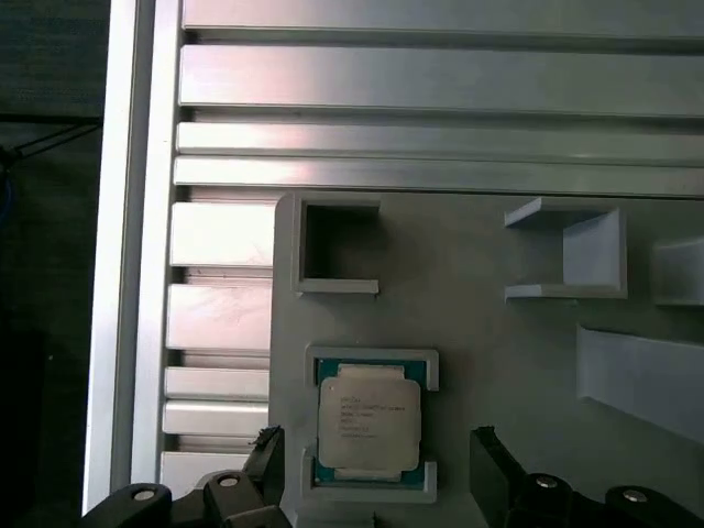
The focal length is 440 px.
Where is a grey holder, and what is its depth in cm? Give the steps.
Location: (590, 231)
Edge pixels: (565, 201), (566, 297)
Size in the image = sqrt((566 - 565)**2 + (297 - 201)**2) = 96 px
Real size ~ 3.6 cm
Distance from the camera = focal length * real size / size in the image = 440 * 3.6 / 96 = 16.5 cm
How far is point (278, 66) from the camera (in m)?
0.216
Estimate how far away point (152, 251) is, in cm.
21.1
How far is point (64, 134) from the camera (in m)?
0.971
